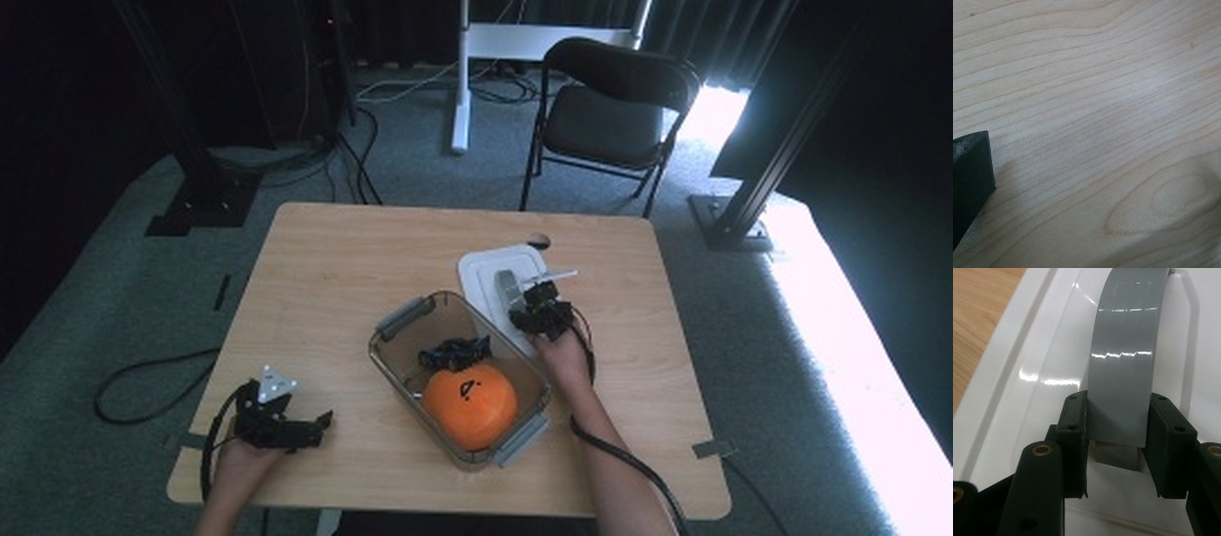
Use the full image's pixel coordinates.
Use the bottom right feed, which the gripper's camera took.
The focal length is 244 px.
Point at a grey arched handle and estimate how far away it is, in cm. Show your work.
Location: (1123, 352)
Opposite edges: (1090, 350), (1154, 358)
Span in the image = √((1154 − 1090)² + (358 − 350)²) = 64 px
Physical span ≈ 2.2 cm
Depth = focal length × physical span / span in the image = 244 × 2.2 / 64 = 8.4 cm
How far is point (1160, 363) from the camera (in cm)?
13.4
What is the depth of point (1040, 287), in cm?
15.5
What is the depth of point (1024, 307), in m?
0.149
